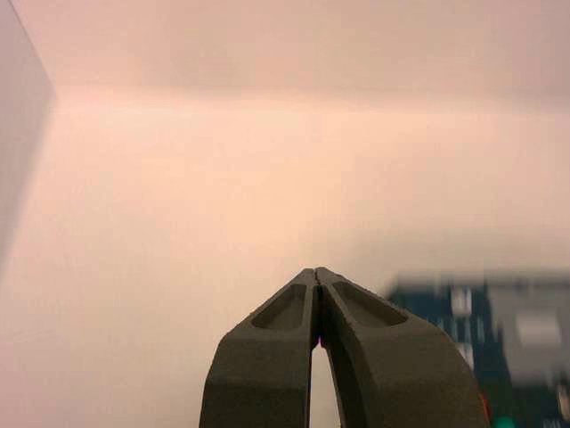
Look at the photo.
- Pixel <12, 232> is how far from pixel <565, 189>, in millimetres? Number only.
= 758
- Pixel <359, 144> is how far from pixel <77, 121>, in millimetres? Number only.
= 417
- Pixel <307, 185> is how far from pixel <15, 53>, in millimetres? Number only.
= 404
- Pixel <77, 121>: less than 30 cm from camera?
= no
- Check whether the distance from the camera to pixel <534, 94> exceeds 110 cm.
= no
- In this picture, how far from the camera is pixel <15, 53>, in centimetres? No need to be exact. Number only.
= 47
